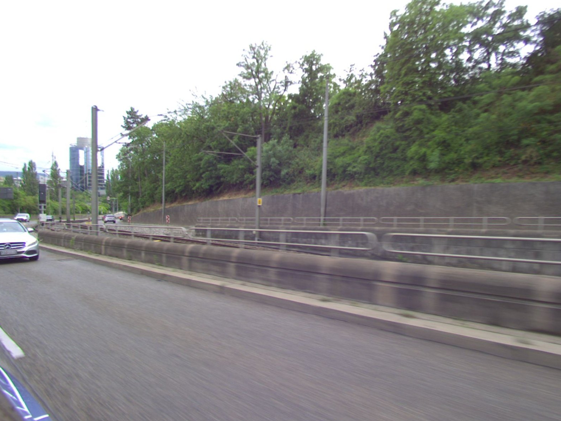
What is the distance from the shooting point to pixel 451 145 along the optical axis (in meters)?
23.0

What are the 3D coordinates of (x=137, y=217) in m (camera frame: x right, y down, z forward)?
(-24.63, 1.21, 62.16)

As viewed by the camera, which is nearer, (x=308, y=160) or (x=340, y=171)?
(x=340, y=171)

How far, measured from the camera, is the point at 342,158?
3029cm

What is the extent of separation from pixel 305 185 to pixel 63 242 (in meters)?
20.2

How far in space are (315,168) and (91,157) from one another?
20412mm

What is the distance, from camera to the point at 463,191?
20317 millimetres

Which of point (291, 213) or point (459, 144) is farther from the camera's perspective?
point (291, 213)

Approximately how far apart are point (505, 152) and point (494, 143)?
2.84ft

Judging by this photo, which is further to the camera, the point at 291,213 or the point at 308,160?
the point at 308,160

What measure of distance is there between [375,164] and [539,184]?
10862 mm

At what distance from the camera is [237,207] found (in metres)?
36.6

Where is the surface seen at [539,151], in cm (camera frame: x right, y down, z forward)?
(1458, -325, 1940)

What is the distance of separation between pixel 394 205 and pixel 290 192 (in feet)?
37.1

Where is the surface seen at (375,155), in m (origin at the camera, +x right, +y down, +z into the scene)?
(7.23, -4.04, 26.53)

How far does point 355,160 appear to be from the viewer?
96.0 feet

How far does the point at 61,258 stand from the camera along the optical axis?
13595 mm

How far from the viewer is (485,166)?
21288 millimetres

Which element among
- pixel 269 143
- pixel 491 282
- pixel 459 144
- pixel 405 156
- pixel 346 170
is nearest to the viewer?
pixel 491 282

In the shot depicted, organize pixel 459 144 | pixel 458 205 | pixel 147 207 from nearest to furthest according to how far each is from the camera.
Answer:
1. pixel 458 205
2. pixel 459 144
3. pixel 147 207

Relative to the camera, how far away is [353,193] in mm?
25867

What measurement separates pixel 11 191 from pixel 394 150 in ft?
274

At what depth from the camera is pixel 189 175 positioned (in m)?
47.1
